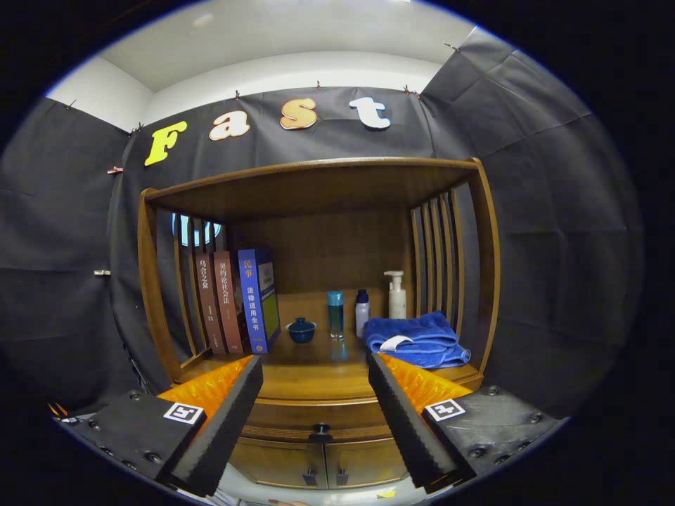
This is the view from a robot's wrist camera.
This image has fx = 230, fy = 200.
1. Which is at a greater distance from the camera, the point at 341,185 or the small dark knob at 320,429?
Ranking the point at 341,185 and the small dark knob at 320,429 by depth, the farther comes out as the point at 341,185.
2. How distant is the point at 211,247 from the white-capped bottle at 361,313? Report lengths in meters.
Measured point to point, the white-capped bottle at 361,313 and the point at 211,247 are 0.422 m apart.
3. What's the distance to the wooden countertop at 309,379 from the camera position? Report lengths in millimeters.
The camera is separated from the wooden countertop at 309,379 by 347 mm.
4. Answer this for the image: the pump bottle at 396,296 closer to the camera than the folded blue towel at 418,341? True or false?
False.
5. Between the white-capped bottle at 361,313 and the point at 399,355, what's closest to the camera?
Out of the white-capped bottle at 361,313 and the point at 399,355, closest to the camera is the point at 399,355.
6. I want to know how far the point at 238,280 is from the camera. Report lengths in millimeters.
Relative to the camera, the point at 238,280 sits at a depth of 481 mm.
